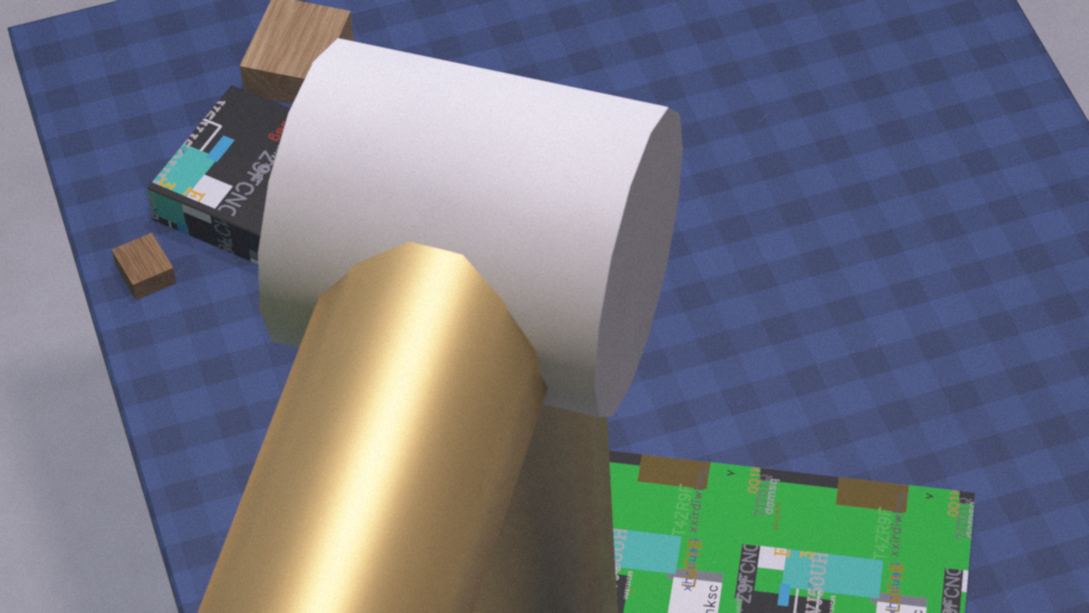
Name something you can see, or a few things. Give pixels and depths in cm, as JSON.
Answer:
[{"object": "block", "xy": [290, 47], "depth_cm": 170.4}]

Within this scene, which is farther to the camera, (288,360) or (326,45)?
(326,45)

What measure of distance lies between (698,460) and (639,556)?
66 millimetres

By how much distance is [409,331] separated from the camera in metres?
0.868

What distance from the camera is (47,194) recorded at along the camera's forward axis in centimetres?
252.9

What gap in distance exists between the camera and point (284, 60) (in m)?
1.697

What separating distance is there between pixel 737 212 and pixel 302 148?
2.556ft

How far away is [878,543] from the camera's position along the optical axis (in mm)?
1495

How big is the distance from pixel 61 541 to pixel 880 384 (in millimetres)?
930

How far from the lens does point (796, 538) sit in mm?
1498

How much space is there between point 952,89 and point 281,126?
1.259ft

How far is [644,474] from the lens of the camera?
1.525 metres

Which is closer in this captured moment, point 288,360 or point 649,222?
point 649,222

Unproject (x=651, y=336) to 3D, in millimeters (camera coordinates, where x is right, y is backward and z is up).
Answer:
(57, -1597, -16)

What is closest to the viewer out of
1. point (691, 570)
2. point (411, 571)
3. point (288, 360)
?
point (411, 571)

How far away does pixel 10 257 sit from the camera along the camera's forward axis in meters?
2.487

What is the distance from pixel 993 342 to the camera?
1.589m

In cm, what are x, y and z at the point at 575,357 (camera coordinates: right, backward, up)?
(0.9, -88.3, -1.5)
